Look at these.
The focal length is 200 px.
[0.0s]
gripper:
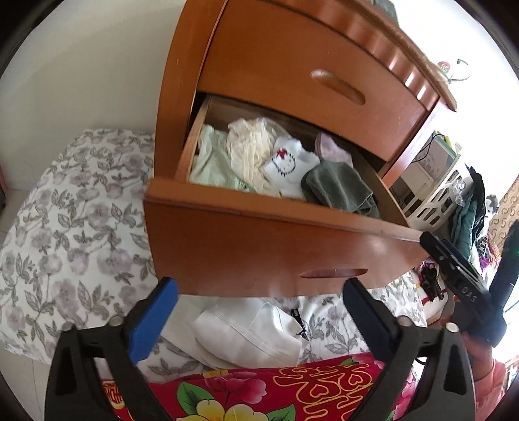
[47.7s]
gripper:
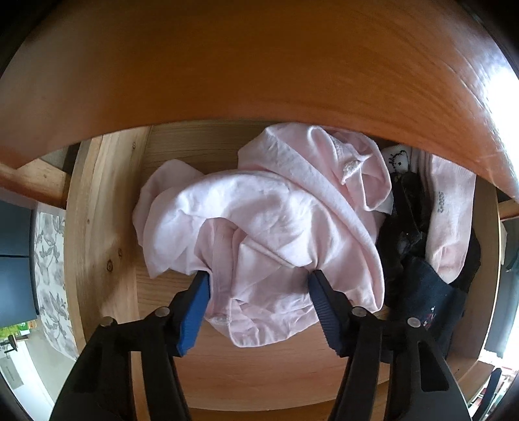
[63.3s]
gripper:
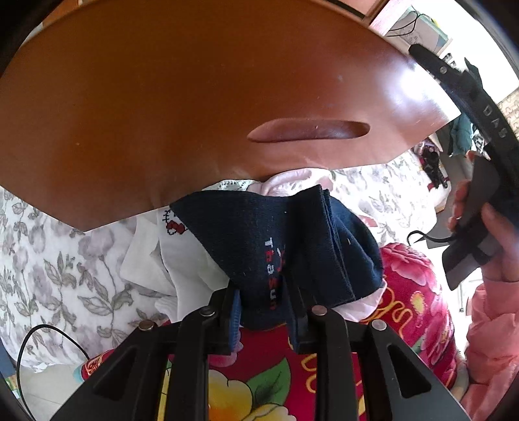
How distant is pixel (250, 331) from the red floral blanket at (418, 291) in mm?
166
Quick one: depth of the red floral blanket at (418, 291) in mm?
142
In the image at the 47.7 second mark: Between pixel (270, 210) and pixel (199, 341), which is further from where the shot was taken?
pixel (199, 341)
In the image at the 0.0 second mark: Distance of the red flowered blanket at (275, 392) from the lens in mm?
145
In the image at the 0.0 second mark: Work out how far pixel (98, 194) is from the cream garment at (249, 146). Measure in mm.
390
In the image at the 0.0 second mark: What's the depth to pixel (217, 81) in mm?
207
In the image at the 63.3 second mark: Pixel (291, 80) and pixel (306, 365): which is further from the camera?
pixel (306, 365)
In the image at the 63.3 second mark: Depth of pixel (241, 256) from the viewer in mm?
103
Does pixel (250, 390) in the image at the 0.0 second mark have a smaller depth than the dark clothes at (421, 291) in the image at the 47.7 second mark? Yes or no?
No.
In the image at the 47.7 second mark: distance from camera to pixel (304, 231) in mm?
102
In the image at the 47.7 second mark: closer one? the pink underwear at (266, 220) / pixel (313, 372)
pink underwear at (266, 220)
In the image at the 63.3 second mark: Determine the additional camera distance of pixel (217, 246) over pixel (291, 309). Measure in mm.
26
